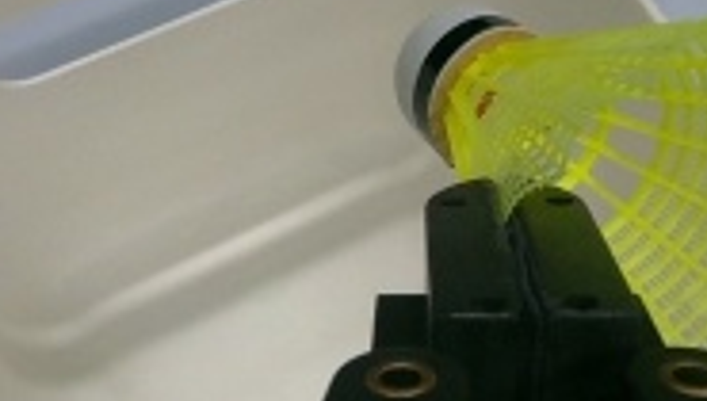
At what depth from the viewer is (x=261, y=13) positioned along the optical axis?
0.25 meters

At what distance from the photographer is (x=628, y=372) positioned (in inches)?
3.02

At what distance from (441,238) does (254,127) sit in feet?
0.65

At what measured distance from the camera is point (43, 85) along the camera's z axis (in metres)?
0.24

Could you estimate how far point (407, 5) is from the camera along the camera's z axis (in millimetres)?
259

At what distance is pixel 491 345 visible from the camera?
3.32 inches

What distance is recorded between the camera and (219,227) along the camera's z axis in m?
0.31

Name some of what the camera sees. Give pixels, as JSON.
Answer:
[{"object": "held shuttlecock", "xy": [701, 143]}]

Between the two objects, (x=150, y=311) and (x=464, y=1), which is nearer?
(x=464, y=1)

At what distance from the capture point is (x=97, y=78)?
0.797ft

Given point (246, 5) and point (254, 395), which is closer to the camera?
point (246, 5)

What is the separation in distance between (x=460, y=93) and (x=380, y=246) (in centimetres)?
14.7

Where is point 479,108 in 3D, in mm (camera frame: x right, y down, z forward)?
(24, -17, 154)

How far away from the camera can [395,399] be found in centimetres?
7.5

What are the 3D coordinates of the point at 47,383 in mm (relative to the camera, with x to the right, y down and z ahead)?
(-103, 63, 287)

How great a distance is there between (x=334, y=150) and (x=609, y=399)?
239 mm

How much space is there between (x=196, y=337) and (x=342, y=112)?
9.5cm
